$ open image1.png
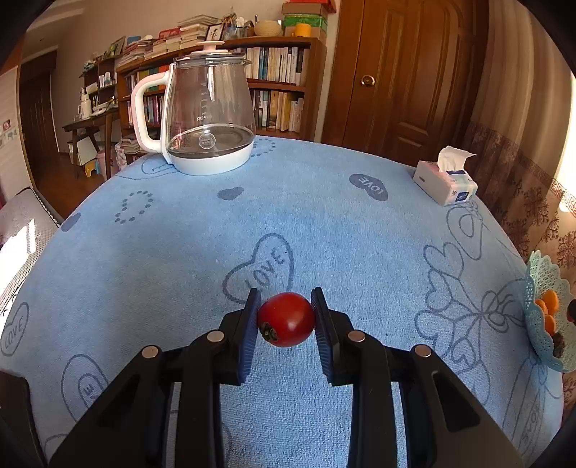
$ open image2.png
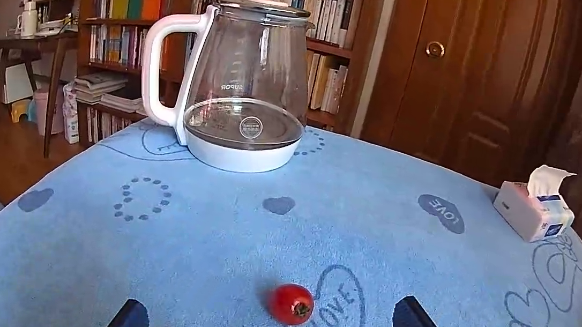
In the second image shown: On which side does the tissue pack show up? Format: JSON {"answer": "right"}
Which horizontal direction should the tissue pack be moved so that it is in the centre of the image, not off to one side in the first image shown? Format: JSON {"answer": "left"}
